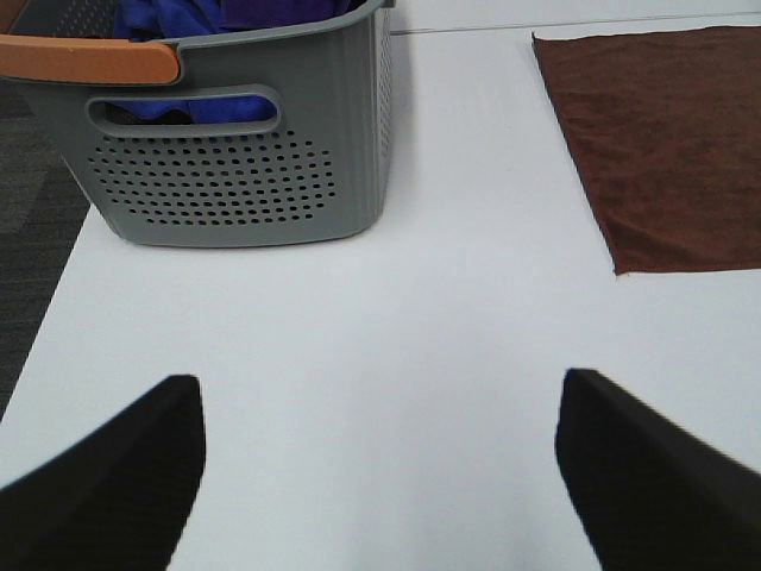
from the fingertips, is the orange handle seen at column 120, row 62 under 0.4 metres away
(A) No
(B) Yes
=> (B)
